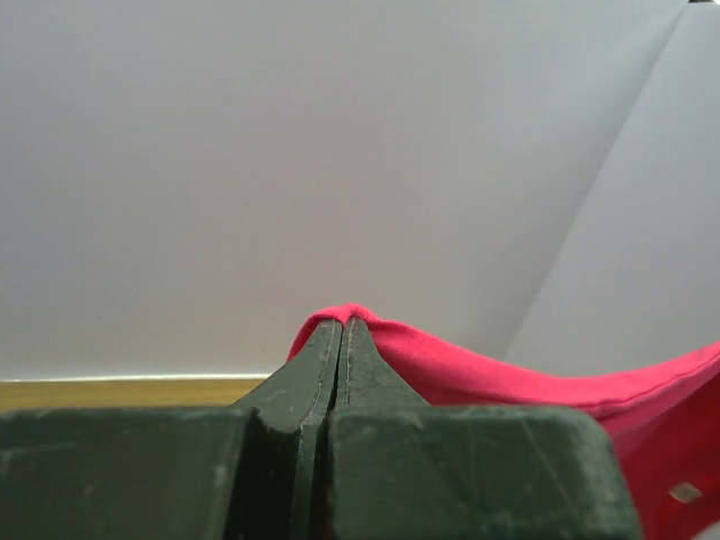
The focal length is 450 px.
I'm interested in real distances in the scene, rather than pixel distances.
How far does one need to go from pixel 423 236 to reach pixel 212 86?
1.565 feet

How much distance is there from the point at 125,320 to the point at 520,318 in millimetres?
912

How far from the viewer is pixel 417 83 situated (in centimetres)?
73.1

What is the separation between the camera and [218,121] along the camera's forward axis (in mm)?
659

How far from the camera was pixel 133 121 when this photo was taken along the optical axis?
0.621 m

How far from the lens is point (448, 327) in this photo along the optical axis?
1.085m

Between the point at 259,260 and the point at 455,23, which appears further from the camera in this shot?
the point at 259,260

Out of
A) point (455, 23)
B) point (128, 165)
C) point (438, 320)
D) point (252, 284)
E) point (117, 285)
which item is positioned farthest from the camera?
point (438, 320)

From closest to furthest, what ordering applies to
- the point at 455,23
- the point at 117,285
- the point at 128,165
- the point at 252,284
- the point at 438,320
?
the point at 128,165 < the point at 455,23 < the point at 117,285 < the point at 252,284 < the point at 438,320

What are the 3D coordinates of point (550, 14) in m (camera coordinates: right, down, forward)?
(0.319, -0.427, 0.742)

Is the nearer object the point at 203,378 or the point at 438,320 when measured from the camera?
the point at 203,378

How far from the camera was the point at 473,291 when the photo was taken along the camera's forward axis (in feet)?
3.431

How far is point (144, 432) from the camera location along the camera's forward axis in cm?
3.3

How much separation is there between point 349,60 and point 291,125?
131 mm

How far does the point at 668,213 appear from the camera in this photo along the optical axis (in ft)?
2.806

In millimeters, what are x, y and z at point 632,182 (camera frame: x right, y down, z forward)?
(567, -181, 918)

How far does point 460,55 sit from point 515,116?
170 millimetres

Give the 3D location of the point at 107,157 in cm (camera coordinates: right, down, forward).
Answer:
(-36.0, -16.0, 63.5)

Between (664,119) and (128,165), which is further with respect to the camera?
(664,119)

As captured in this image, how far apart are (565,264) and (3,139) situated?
1084mm

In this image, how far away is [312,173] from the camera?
0.756 metres

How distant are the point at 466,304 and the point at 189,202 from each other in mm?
661

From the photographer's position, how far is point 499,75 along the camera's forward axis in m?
0.770
